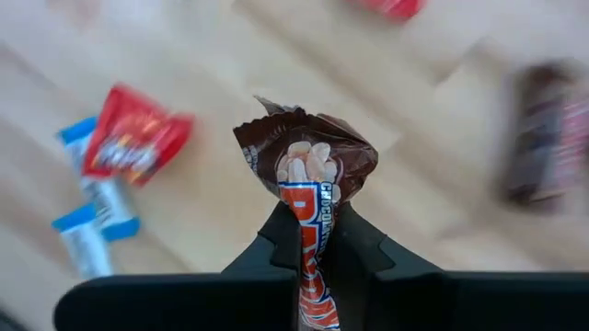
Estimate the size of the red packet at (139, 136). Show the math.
Real size ≈ 6.1 cm
Opposite edges: (123, 177), (154, 101)
Apparent size = √((154 - 123)² + (177 - 101)²) = 82 px
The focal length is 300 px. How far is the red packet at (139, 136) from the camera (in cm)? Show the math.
Distance from the camera = focal length × real size / apparent size = 300 × 6.1 / 82 = 22.3 cm
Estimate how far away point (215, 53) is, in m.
0.221
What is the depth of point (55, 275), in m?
0.249
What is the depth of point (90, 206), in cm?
23.2
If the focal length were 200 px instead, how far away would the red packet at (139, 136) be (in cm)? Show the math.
Distance from the camera = focal length × real size / apparent size = 200 × 6.1 / 82 = 14.9 cm
